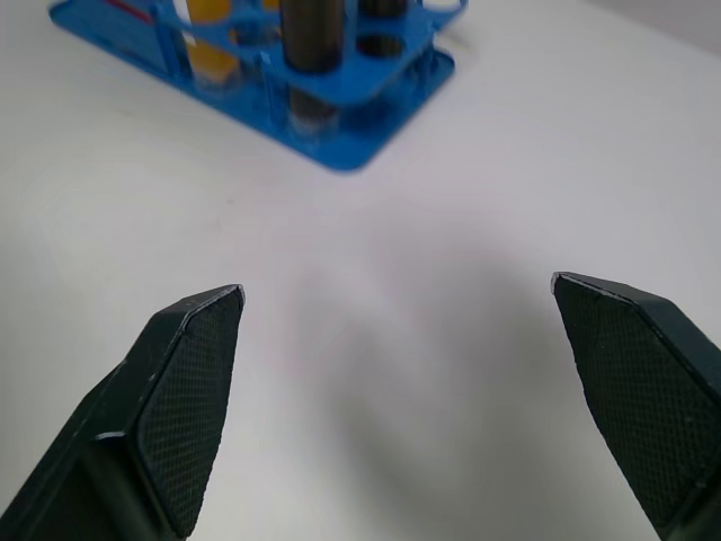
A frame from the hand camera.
Let me know the depth of pixel 205,357. Spell it out. Answer: Eight centimetres
In three-dimensional space, how far apart are pixel 305,177 and pixel 162,396? Spell it out. Answer: Nineteen centimetres
Next, the distance between pixel 205,467 and pixel 216,361. Spell it out. Answer: Two centimetres
Say how far pixel 373,171 is from pixel 365,427. Spell it out. Answer: Fourteen centimetres
how far away is pixel 373,171 from the camera in this shot
Spell it out. Answer: Twenty-five centimetres
How far is pixel 365,427 from where the picture was taken? Spell it out. Answer: Seventeen centimetres
In terms of depth, which comes first from the camera: pixel 305,177 or pixel 216,361? Answer: Pixel 216,361
